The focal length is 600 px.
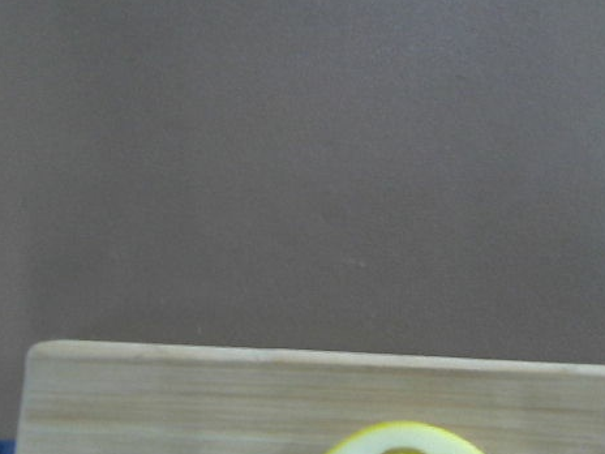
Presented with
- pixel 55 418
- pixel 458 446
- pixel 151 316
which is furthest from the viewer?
pixel 151 316

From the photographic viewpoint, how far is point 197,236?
18.7 cm

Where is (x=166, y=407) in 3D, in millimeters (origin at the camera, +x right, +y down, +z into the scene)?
(-36, 47, 163)

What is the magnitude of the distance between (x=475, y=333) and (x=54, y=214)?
5.27 inches

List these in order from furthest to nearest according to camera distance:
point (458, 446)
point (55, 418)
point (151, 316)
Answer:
point (151, 316) > point (55, 418) > point (458, 446)

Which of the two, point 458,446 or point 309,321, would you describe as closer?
point 458,446

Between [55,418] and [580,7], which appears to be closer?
[55,418]

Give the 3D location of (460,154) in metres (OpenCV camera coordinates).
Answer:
(0.049, -0.022, 0.184)

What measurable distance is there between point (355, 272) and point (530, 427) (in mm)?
63

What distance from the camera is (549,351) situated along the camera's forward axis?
0.568 ft

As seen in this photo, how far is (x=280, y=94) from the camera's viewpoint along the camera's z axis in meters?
0.192

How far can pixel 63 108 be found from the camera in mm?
198

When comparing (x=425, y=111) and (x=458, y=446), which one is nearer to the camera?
(x=458, y=446)

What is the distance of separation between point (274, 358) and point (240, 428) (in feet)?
0.064

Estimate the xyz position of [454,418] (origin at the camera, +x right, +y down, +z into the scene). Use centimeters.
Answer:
(3.9, 4.9, 15.5)

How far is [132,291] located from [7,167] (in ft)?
0.191

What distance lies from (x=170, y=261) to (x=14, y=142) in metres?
0.065

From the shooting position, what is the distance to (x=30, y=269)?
191 mm

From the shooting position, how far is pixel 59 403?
0.165 metres

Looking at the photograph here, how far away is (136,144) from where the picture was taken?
0.194 m

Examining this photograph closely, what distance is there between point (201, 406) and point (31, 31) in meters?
0.135

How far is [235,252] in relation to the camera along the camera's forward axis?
186 mm

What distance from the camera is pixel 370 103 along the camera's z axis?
18.9 centimetres
